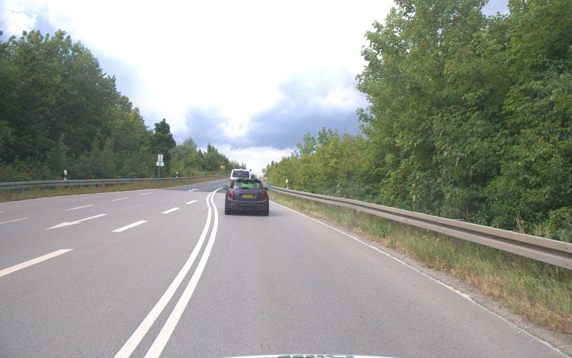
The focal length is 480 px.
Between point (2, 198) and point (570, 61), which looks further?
point (2, 198)

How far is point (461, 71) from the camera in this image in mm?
11619

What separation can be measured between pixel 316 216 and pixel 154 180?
25.4m

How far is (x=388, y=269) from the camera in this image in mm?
8083

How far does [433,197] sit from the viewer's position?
14.1 meters

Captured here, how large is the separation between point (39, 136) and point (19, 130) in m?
1.68

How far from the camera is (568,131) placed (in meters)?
9.20

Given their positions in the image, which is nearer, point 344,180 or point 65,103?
point 344,180

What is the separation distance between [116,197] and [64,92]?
15.3 metres

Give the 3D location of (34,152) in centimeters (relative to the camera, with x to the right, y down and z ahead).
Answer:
(-1719, -150, 3227)

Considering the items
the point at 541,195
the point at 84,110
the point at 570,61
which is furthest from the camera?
the point at 84,110

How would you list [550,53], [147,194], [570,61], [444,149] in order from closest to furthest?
[550,53] → [570,61] → [444,149] → [147,194]

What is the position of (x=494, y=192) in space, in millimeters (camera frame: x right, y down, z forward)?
(4475, 343, 10565)

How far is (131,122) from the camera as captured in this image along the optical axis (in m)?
62.6

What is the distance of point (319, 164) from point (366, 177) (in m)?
6.35

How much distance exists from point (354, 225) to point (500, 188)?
4974mm

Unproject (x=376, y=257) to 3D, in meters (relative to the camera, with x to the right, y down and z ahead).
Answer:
(1.65, 1.49, 9.26)

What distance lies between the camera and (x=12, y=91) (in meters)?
33.2

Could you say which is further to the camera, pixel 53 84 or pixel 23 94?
pixel 53 84

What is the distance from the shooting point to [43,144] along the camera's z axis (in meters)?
33.5

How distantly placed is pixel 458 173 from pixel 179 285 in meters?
8.20

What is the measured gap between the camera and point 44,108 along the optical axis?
1401 inches

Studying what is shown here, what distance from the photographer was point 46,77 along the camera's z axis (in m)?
42.2
